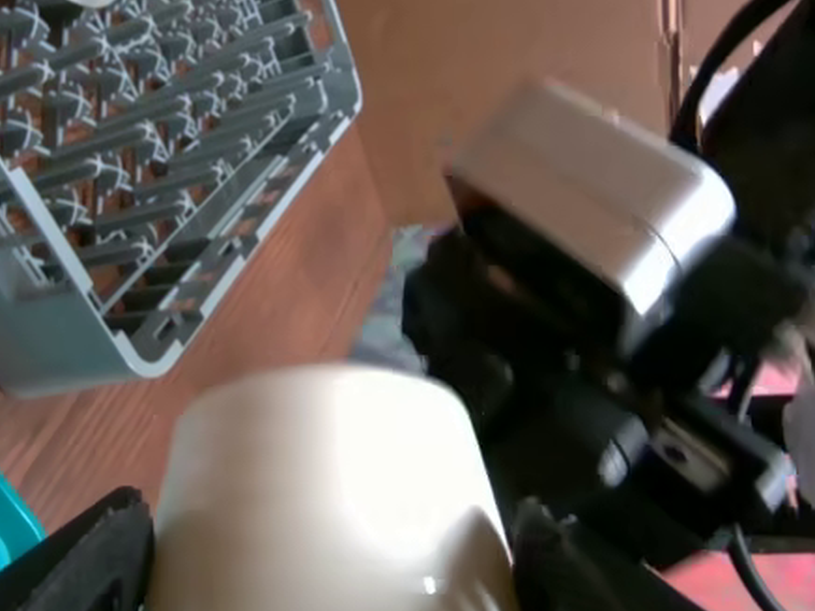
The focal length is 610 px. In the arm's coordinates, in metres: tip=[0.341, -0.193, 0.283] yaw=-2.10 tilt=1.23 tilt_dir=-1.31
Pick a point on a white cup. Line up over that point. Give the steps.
White cup: pixel (333, 462)
Where the gripper would land: (328, 518)
Offset right in the picture: about -0.010 m
Offset up in the picture: about 0.008 m
Picture right, in the arm's axes = (cos(yaw), sin(yaw)) = (cos(-2.10), sin(-2.10)) = (-0.505, -0.863)
Picture up, in the arm's axes = (-sin(yaw), cos(yaw)) = (0.863, -0.505)
Move = offset right * picture right + offset up * picture up = -0.010 * (-0.505, -0.863) + 0.008 * (0.863, -0.505) = (0.012, 0.005) m
Goal = tip + move = (0.341, -0.193) + (0.012, 0.005) = (0.353, -0.188) m
Length of the move = sqrt(0.012^2 + 0.005^2) = 0.013 m
Lined up before the move (within 0.02 m)? 0.013 < 0.02, so yes
